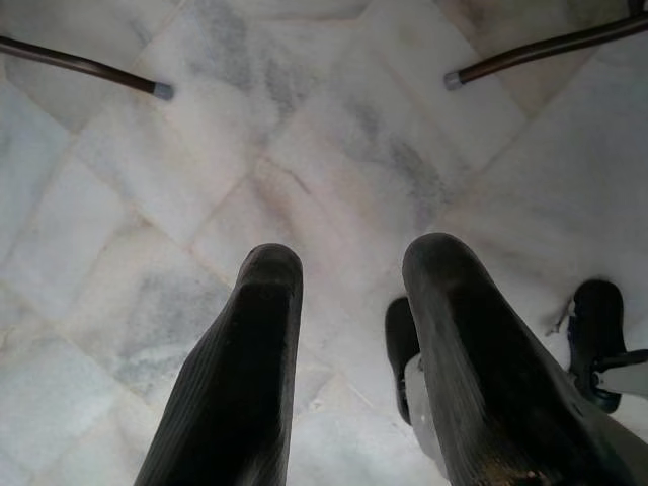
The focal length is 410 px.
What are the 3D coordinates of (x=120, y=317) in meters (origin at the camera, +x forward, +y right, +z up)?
(0.707, -0.350, -0.123)

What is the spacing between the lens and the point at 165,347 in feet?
2.292

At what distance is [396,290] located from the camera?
0.663 metres

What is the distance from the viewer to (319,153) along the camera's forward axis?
0.676 meters

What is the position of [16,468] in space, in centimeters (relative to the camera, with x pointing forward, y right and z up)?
(73.4, -54.4, -39.2)

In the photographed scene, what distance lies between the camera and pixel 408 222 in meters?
0.664

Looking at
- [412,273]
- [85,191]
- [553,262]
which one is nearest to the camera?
[412,273]

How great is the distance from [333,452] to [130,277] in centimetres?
44.7

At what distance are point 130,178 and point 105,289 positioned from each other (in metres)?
0.194

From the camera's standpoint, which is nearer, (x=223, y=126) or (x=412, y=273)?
(x=412, y=273)

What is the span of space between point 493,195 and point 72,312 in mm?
735

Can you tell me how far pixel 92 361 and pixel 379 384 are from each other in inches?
19.33

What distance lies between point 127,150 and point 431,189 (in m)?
0.517

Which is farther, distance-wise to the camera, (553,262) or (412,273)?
(553,262)

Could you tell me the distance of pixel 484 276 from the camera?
88 millimetres

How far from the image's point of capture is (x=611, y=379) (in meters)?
0.555

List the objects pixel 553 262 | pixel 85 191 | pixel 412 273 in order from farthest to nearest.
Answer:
pixel 85 191
pixel 553 262
pixel 412 273

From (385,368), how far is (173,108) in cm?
55.4

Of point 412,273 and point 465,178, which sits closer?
point 412,273

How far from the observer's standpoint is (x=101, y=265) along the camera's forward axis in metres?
0.712

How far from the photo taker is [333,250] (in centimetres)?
67.3

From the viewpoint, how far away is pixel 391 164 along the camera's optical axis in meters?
0.667

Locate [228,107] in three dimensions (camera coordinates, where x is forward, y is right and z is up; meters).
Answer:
(0.688, -0.163, 0.229)
